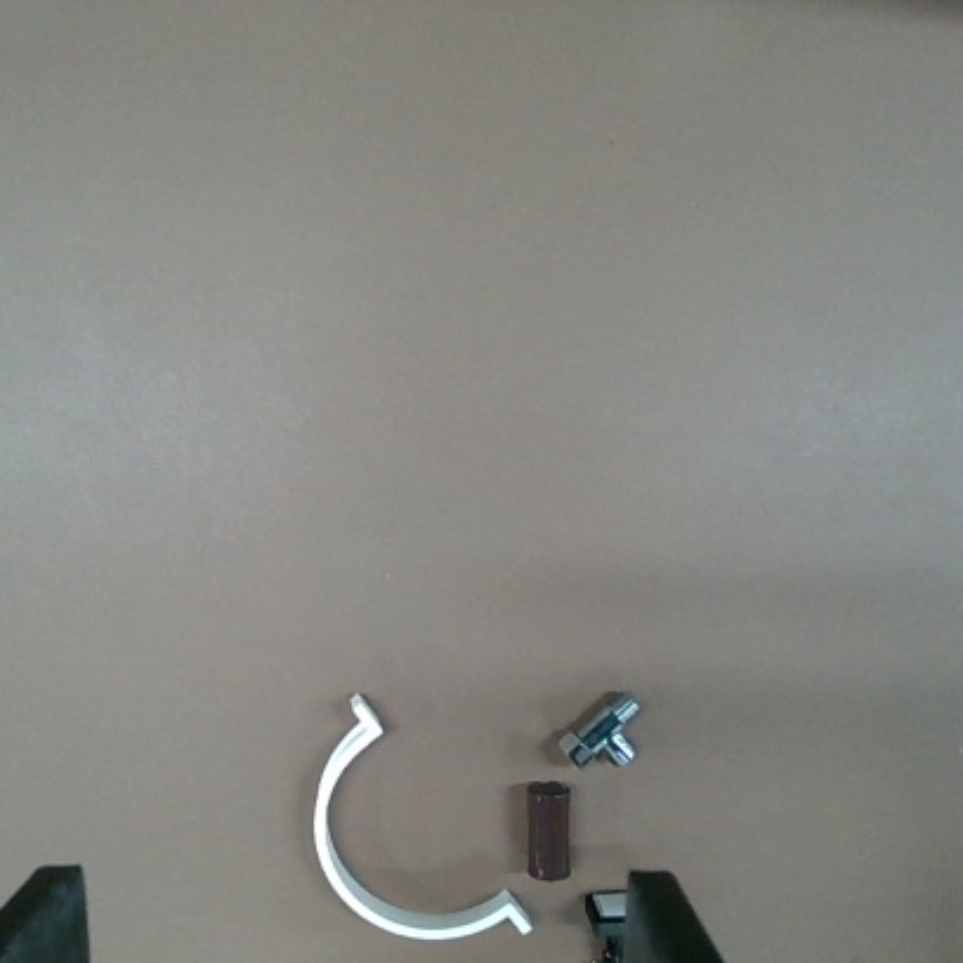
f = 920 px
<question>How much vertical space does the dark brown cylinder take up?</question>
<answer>2.1 cm</answer>
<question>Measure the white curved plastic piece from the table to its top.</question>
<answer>1.8 cm</answer>
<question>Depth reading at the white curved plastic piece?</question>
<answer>60.8 cm</answer>
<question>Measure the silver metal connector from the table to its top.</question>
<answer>1.7 cm</answer>
